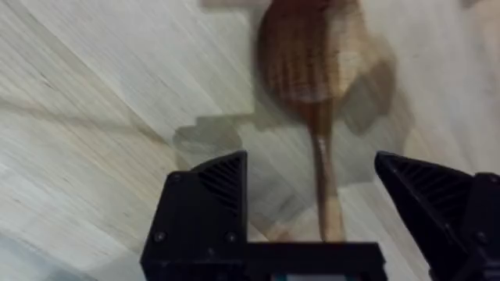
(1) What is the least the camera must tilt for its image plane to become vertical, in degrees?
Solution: 64
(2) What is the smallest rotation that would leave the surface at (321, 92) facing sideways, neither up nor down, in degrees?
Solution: 83
